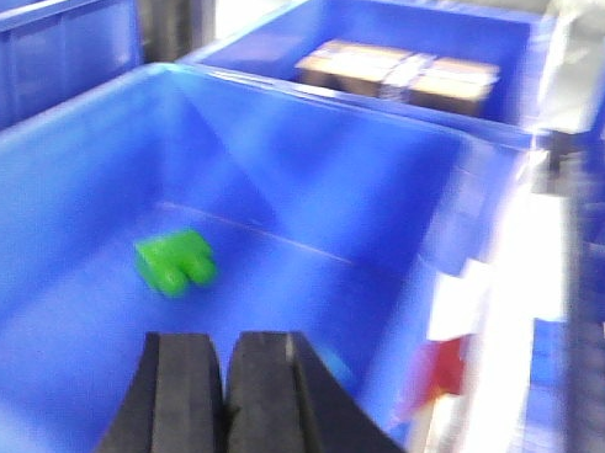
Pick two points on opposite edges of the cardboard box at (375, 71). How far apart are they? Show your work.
True span ≈ 27.6 cm
Edge pixels: (302, 59), (489, 91)
Span in the image = √((489 - 302)² + (91 - 59)²) = 190 px
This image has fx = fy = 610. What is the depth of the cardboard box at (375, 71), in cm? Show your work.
Depth = focal length · true span / span in the image = 610 · 27.6 / 190 = 88.6 cm
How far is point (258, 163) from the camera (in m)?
0.63
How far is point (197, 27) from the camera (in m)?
0.89
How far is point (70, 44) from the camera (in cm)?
81.9
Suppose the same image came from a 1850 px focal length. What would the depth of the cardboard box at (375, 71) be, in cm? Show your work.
Depth = focal length · true span / span in the image = 1850 · 27.6 / 190 = 268.7 cm
